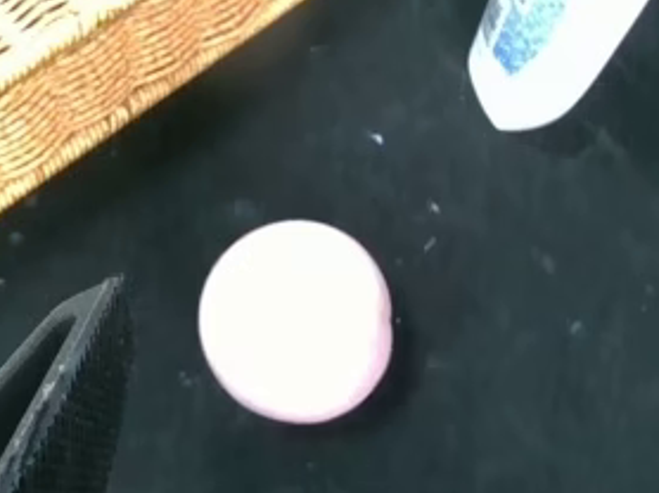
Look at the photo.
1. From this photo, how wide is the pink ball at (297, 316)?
About 64 mm across.
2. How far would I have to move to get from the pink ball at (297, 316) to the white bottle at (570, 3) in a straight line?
Estimated: 134 mm.
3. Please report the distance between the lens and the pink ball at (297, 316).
I'd estimate 252 mm.
